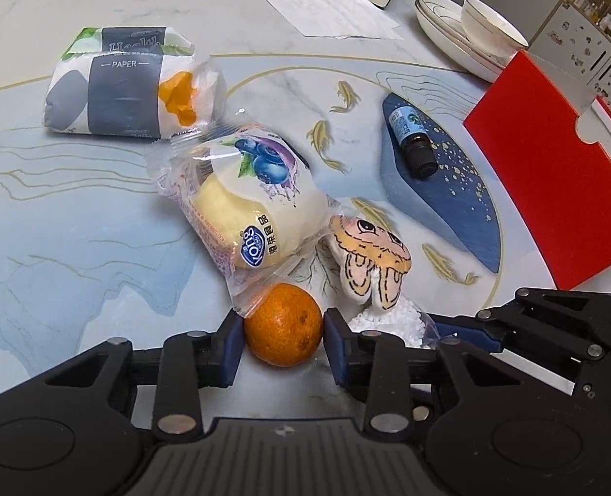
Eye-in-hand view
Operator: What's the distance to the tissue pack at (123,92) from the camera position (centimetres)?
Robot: 17.4 centimetres
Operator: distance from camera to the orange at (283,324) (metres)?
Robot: 0.140 metres
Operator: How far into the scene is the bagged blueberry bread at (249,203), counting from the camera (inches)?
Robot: 6.0 inches
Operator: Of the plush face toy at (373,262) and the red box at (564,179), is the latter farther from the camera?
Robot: yes
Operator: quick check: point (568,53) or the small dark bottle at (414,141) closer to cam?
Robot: the small dark bottle at (414,141)
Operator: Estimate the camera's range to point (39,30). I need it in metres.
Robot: 0.220 metres
